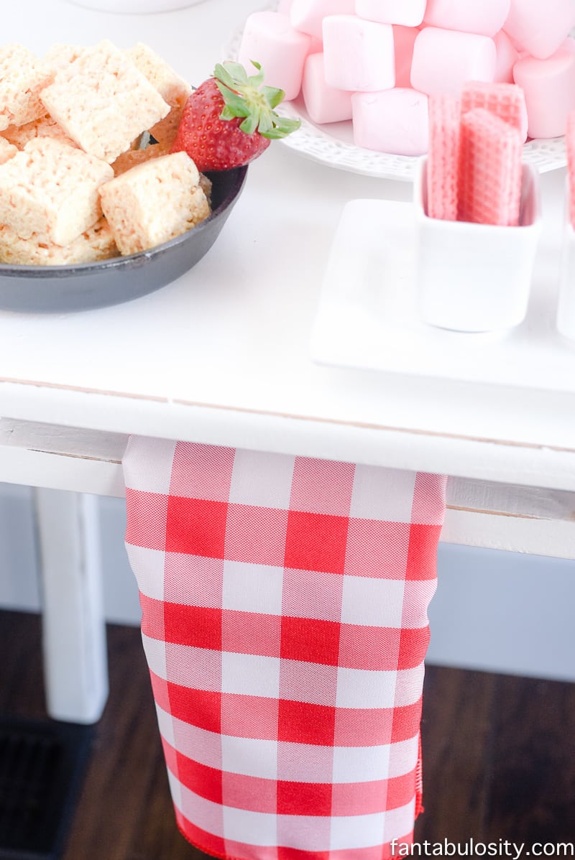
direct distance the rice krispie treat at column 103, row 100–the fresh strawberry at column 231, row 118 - 6 centimetres.
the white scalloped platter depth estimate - 76 centimetres.
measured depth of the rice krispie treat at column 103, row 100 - 67 centimetres.
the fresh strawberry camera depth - 67 centimetres.
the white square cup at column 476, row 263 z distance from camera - 60 centimetres.
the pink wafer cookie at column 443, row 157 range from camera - 60 centimetres.
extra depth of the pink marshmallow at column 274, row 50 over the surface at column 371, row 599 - 12 centimetres.
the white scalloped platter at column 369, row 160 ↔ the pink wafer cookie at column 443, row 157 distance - 16 centimetres.
